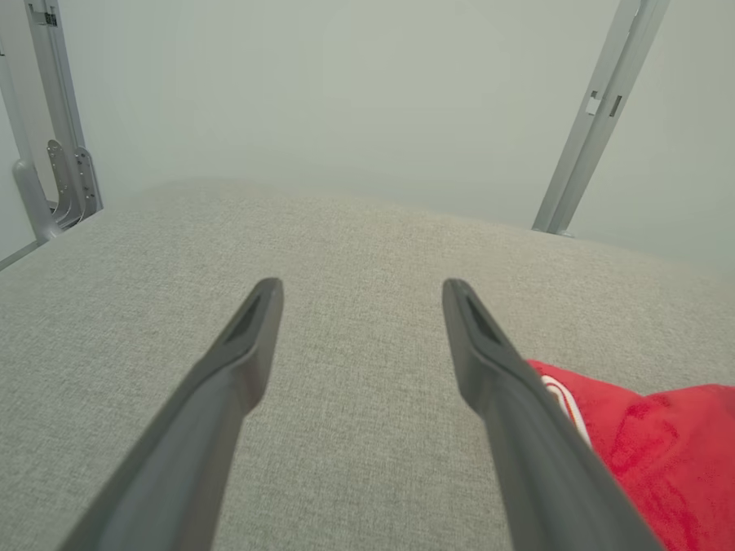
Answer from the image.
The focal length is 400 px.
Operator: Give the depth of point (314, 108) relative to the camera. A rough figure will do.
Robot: The depth is 67 centimeters.
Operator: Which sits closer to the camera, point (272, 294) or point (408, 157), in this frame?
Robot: Point (272, 294) sits closer.
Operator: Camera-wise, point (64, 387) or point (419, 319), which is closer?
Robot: Looks like point (64, 387).
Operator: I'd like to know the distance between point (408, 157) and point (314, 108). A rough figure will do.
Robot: Approximately 18 centimeters.
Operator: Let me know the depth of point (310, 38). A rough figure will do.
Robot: About 61 centimeters.
